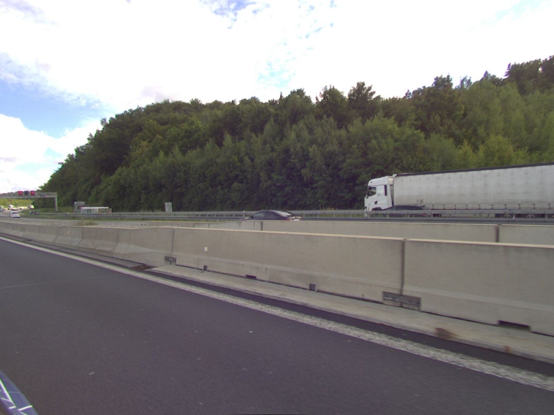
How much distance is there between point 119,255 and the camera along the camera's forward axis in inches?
419

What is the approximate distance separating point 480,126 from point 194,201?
4803 centimetres

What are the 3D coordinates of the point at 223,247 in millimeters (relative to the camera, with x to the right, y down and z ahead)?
(-1142, 835, 7402)

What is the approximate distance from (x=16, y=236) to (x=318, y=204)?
33.9 meters

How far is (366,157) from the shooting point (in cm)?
4512

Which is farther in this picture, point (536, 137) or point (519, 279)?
point (536, 137)

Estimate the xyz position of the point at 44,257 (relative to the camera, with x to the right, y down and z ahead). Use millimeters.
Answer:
(-7764, 1626, 11404)

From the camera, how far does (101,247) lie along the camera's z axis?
1179 centimetres

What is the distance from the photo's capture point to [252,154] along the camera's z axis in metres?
58.0

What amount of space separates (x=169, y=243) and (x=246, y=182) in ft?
161

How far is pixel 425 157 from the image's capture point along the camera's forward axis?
40348 mm

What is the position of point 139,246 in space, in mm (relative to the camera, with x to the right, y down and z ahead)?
(-4046, 1097, 10074)

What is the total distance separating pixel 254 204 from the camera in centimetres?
5579

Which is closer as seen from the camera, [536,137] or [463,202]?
[463,202]

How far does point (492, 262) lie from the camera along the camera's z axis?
4099 millimetres

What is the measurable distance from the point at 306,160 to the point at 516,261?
163 feet

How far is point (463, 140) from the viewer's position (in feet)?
161

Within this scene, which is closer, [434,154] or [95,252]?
[95,252]

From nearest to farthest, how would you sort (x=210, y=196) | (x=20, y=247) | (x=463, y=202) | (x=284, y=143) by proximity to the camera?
(x=20, y=247), (x=463, y=202), (x=284, y=143), (x=210, y=196)

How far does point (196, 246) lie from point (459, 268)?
5611 mm

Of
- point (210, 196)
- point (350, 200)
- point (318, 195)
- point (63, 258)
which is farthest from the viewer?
point (210, 196)

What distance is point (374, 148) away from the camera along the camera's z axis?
42482 millimetres

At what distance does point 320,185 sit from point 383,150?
8803 mm
